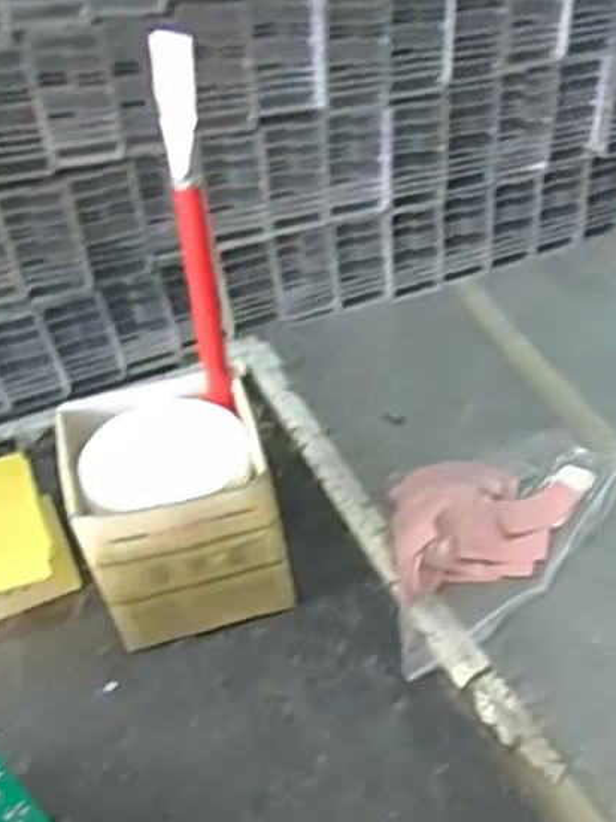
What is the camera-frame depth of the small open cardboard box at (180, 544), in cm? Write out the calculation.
Opposite edges: (136, 385), (201, 635)
Actual span parallel to the image plane ≈ 15.7 cm
Apparent span = √((201 - 136)² + (635 - 385)²) = 258 px
Focal length ≈ 900 px
Depth = focal length × actual span / apparent span = 900 × 15.7 / 258 = 54.8 cm
